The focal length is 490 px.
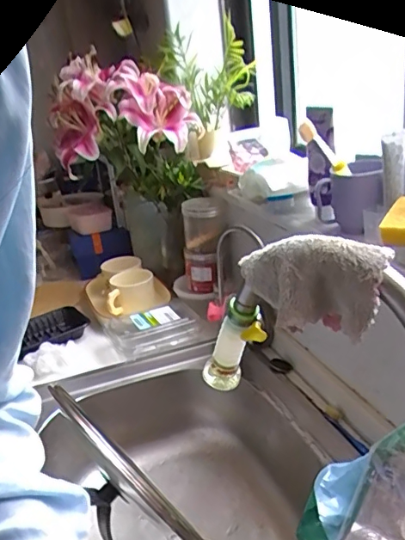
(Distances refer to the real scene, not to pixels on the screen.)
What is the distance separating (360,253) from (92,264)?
1053mm

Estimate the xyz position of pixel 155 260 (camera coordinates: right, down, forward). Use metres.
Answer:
(-0.114, -0.024, 1.190)

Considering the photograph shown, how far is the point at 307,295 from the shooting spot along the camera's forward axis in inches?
15.99

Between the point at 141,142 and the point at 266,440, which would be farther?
the point at 141,142

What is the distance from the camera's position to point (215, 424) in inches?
36.00

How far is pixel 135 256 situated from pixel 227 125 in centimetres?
39.6

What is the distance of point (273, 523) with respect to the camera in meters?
0.736

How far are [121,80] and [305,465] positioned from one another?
80.4cm

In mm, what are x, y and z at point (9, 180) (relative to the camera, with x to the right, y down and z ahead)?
(-105, -48, 267)

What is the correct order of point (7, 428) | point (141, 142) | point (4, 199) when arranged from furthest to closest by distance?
point (141, 142), point (7, 428), point (4, 199)

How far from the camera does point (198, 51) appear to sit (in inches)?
44.43

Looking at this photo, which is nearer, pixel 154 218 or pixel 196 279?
pixel 196 279

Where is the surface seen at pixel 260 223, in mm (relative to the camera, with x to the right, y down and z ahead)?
(102, -83, 878)

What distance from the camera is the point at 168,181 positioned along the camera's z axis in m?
1.079

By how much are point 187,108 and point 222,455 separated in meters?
0.702

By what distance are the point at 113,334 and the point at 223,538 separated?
38.6 cm

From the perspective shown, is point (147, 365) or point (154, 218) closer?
point (147, 365)

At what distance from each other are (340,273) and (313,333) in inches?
15.65

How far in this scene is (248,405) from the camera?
2.824ft

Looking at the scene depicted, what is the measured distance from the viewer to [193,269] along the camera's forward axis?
39.92 inches

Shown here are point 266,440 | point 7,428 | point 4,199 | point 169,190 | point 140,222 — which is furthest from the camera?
point 140,222

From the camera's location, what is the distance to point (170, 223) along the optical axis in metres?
1.120

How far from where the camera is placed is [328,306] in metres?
0.406
